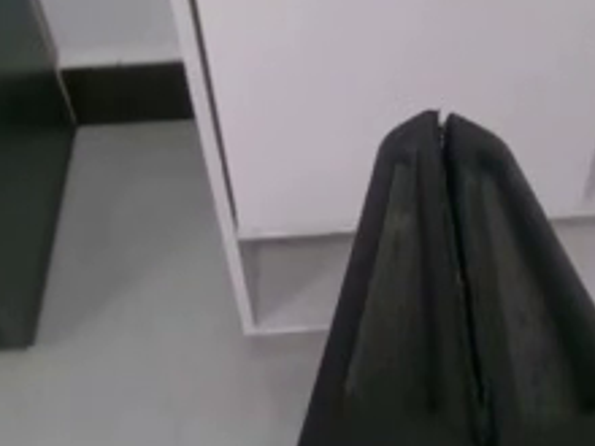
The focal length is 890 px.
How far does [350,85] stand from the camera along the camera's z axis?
46.3 cm

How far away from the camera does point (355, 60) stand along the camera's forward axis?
1.474 feet

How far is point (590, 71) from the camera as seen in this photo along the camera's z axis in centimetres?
46.0

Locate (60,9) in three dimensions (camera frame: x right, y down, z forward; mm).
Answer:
(-186, -170, 709)

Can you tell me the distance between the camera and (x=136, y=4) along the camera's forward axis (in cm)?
70.5

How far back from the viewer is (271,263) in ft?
2.155

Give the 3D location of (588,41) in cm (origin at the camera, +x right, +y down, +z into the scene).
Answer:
(15.1, -9.4, 44.3)

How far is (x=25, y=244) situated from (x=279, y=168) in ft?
0.770

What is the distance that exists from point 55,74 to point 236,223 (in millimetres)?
280

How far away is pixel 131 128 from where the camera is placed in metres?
0.790

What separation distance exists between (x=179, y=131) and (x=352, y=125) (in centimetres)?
33.1

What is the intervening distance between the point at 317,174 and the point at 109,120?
1.073 ft

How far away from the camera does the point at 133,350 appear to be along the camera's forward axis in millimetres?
648

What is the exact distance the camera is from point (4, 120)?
0.626 meters

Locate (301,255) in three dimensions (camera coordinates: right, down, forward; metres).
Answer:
(0.005, 0.024, 0.665)

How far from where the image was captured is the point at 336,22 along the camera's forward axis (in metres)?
0.430

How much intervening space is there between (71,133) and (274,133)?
0.339 m

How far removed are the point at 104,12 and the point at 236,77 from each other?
0.974 ft
